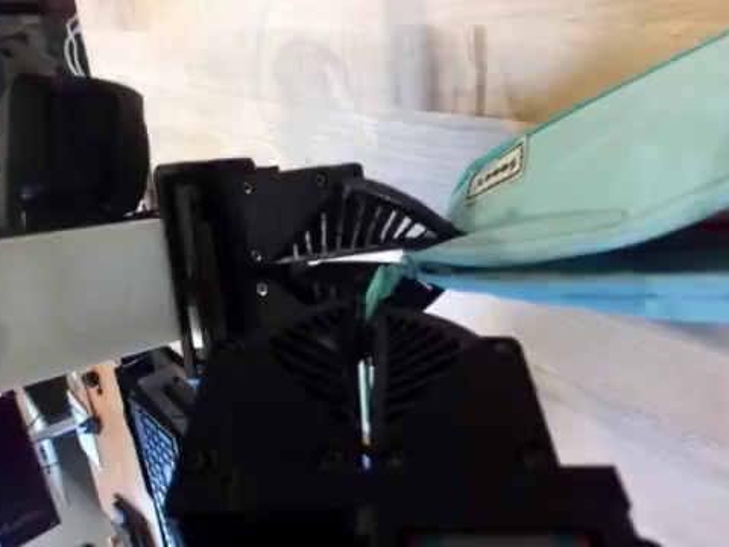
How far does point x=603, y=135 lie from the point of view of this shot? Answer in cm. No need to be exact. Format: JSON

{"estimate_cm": 20}

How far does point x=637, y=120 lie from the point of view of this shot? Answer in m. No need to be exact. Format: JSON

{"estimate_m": 0.19}

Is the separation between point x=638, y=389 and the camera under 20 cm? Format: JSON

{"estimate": false}

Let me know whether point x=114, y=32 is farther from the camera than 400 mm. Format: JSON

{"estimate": true}

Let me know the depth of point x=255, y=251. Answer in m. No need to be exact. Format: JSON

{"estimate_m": 0.25}

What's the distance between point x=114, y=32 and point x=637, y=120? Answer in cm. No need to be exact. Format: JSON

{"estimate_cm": 62}

